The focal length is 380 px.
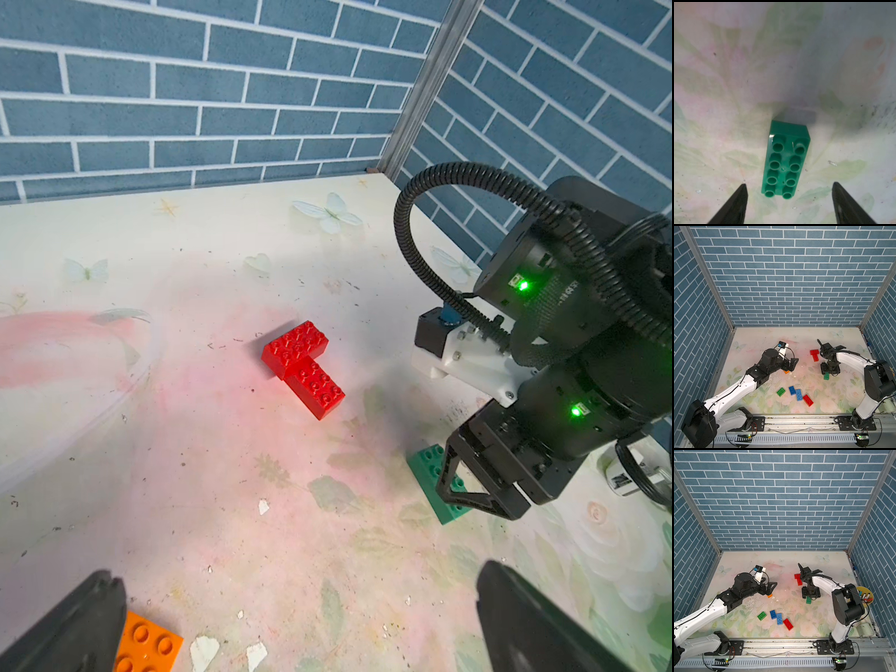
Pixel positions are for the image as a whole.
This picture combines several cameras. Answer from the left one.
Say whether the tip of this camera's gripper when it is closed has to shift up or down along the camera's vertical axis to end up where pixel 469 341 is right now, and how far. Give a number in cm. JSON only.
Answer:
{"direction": "up", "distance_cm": 5.1}

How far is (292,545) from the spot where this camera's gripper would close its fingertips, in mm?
222

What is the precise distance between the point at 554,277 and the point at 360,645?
0.263 meters

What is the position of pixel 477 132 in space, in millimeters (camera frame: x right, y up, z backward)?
(229, 312, -670)

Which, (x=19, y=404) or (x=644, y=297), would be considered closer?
(x=644, y=297)

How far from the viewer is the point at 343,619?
0.894ft

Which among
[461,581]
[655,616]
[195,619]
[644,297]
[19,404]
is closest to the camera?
[644,297]

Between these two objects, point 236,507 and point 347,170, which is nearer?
point 236,507

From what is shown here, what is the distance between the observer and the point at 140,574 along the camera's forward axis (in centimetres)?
23.7

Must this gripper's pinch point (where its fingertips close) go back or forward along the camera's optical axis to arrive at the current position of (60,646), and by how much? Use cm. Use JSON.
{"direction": "back", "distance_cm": 3.1}

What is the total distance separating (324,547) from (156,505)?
13.6 centimetres

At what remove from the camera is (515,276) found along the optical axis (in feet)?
0.656

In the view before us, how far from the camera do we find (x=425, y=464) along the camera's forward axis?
0.362 metres

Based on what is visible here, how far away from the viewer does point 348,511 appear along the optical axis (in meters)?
0.324

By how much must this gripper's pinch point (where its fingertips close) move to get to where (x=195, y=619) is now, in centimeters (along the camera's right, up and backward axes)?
(-8.5, -12.3, -14.4)

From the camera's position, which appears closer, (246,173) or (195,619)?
(195,619)

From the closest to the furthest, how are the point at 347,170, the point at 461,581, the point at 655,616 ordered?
the point at 461,581
the point at 655,616
the point at 347,170

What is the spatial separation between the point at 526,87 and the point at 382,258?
12.47 inches

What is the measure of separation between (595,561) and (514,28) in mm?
659

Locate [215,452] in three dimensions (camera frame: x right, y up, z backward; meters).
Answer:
(-0.104, -0.094, -0.307)

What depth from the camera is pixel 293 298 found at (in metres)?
0.454

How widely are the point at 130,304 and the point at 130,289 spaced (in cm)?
1.9

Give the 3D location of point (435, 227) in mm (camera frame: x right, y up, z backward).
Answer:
(170, 176, -696)

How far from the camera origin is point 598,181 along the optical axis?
57.9cm

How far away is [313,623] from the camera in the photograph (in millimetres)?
263

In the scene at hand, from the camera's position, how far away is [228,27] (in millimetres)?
433

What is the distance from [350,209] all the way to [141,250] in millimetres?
339
